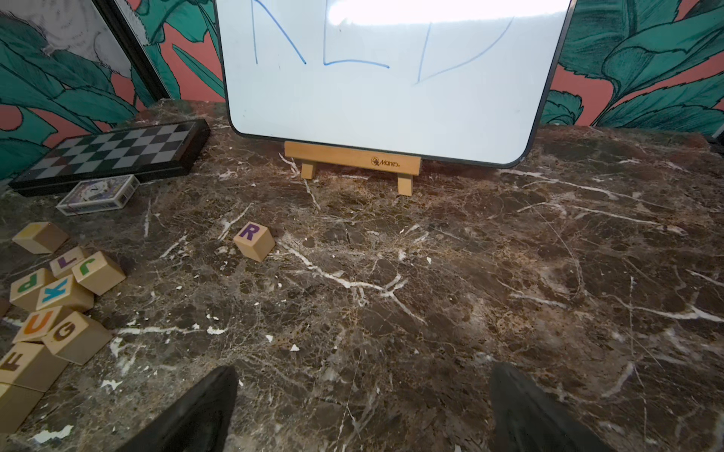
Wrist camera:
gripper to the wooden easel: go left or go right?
right
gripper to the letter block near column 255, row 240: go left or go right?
left
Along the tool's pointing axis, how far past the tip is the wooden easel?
26.7 centimetres
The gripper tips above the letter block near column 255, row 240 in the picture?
no
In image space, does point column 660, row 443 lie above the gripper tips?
no
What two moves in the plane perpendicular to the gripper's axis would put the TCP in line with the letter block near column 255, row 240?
left 12.1 centimetres, down 5.0 centimetres
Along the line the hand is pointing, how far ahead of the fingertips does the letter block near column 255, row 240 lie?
19.3 centimetres
